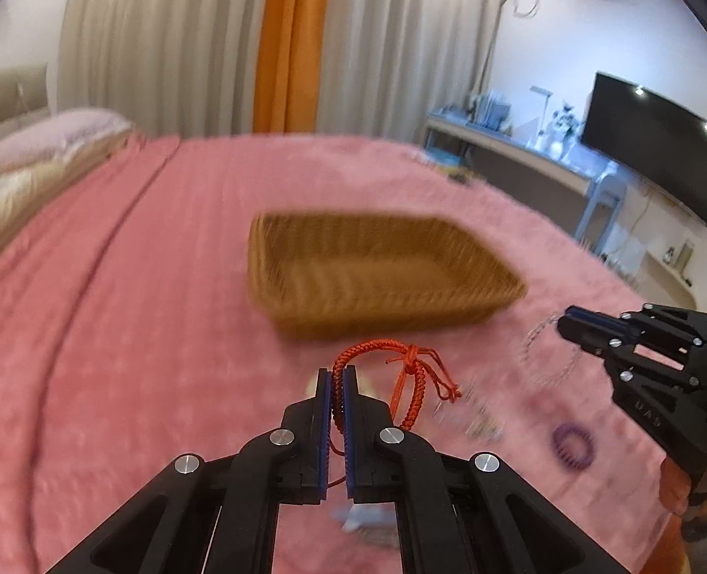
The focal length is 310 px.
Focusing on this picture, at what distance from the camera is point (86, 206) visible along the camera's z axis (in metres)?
0.435

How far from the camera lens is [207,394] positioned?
0.210 metres

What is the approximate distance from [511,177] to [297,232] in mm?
1972

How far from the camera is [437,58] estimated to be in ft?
5.738

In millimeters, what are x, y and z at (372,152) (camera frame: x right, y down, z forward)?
(78, -526, 1107)

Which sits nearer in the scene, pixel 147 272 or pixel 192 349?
pixel 192 349

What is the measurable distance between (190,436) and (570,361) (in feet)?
1.328

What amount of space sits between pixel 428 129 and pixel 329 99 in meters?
0.803

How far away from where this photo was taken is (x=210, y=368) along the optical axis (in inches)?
9.10

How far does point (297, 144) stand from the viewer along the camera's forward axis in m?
1.081

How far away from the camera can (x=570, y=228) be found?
1354 millimetres

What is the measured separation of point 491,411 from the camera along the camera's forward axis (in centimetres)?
23.6

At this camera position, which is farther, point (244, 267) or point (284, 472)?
point (244, 267)

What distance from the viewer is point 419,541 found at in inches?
1.65

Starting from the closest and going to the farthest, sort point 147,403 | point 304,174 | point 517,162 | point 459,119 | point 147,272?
point 147,403 → point 147,272 → point 304,174 → point 517,162 → point 459,119

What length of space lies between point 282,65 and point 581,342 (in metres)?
2.003

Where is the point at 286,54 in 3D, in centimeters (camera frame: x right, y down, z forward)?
(-38.5, -143.9, 142.9)

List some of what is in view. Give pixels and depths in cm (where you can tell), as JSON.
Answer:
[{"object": "wicker basket", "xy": [378, 277], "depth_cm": 37.0}, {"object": "red braided cord bracelet", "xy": [403, 371]}, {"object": "bead bracelet", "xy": [544, 351]}]
